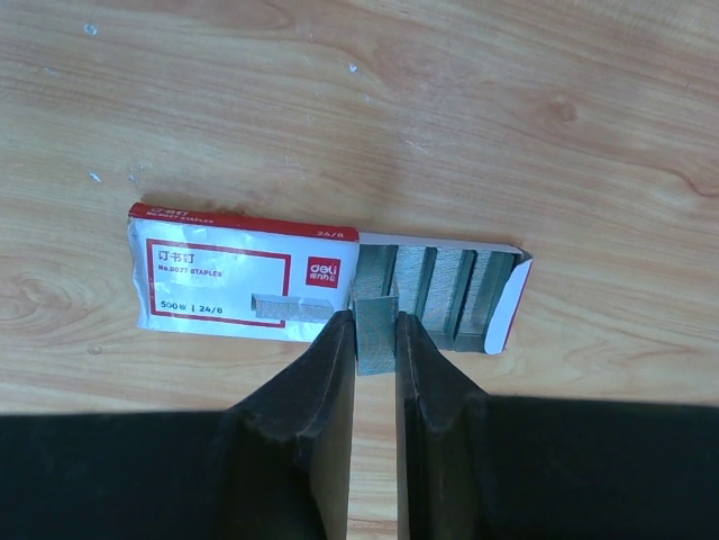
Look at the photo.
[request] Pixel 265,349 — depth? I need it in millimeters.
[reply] About 177 mm.
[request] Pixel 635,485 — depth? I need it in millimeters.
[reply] About 30 mm.
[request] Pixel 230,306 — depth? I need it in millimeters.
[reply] About 154 mm.
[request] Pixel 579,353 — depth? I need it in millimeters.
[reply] About 186 mm.
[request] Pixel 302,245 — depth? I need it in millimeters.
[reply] About 146 mm.
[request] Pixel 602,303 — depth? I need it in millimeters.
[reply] About 175 mm.
